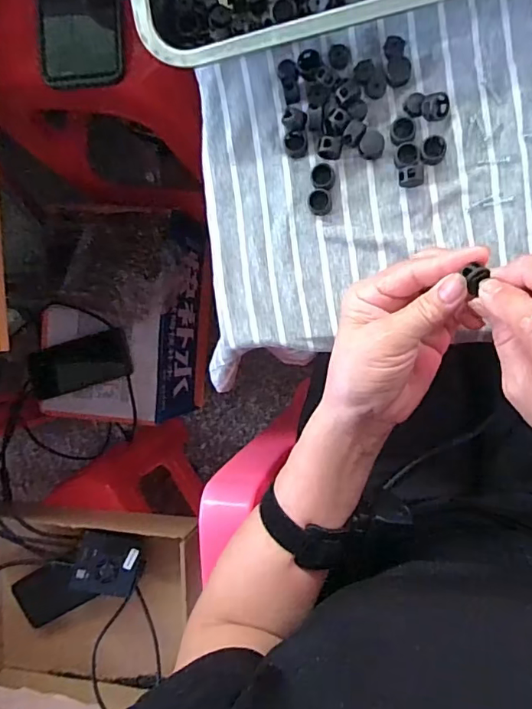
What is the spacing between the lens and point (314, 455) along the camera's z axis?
332 mm

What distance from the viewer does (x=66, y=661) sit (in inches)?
28.30

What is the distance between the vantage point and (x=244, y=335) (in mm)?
377

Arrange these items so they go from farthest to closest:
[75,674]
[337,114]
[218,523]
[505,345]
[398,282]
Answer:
[75,674]
[218,523]
[337,114]
[398,282]
[505,345]

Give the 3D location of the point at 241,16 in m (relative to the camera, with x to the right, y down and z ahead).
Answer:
(-0.016, -0.233, 0.354)

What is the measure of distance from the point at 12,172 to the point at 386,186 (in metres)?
0.627

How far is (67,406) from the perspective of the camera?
2.602 ft

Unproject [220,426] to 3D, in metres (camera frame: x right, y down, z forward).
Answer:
(-0.086, 0.140, 0.945)

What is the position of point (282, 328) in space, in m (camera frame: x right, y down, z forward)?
(0.013, -0.019, 0.372)

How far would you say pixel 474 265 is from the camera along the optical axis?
0.927ft

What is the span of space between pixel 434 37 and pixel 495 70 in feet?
0.154

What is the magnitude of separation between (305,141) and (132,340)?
48.9 cm

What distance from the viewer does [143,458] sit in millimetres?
797

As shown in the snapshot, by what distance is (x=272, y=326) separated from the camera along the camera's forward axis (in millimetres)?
373

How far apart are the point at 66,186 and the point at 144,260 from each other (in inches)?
9.30

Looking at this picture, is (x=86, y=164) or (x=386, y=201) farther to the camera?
(x=86, y=164)

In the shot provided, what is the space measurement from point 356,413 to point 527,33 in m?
0.275

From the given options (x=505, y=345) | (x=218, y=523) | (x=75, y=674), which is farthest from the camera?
(x=75, y=674)

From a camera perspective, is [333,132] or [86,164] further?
[86,164]

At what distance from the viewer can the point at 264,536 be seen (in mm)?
351

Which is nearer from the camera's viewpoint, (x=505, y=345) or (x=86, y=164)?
(x=505, y=345)

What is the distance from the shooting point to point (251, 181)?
372 mm

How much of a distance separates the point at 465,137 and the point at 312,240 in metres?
0.124
